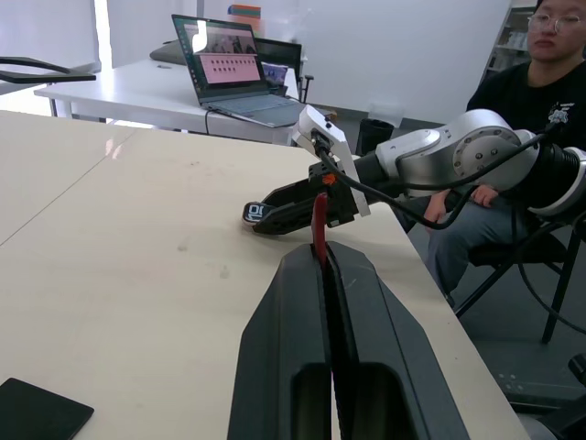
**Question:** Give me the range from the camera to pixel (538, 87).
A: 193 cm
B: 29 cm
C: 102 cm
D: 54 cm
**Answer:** C

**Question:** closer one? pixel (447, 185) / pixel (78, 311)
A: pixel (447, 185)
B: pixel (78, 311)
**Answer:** B

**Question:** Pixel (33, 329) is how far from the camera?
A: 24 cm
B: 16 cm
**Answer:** A

